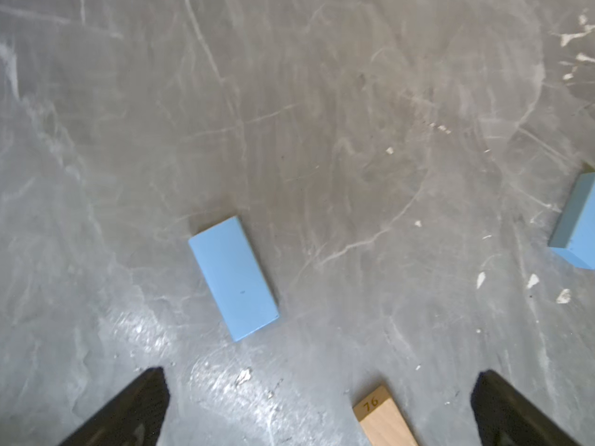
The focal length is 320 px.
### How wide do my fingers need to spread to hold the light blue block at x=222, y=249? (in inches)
1.1

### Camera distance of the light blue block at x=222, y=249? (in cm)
17.6

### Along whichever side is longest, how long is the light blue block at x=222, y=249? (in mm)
60

